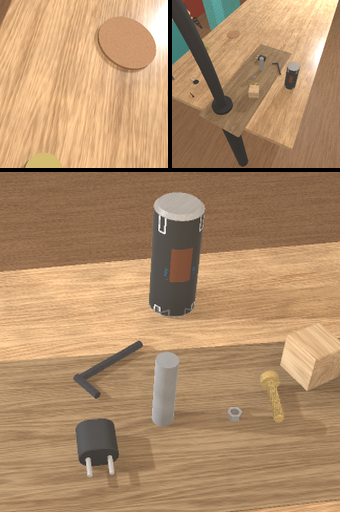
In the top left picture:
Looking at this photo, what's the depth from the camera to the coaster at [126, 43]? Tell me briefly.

Depth: 33.1 centimetres.

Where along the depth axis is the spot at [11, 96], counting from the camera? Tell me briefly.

Maybe 24.7 centimetres.

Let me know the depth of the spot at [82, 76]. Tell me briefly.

It's about 29.0 centimetres away.

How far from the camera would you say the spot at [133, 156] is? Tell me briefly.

The depth is 26.9 centimetres.

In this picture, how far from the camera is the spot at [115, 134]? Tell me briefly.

Close to 27.2 centimetres.

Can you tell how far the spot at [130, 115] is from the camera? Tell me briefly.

Its depth is about 29.0 centimetres.

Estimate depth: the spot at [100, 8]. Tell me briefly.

Around 34.9 centimetres.

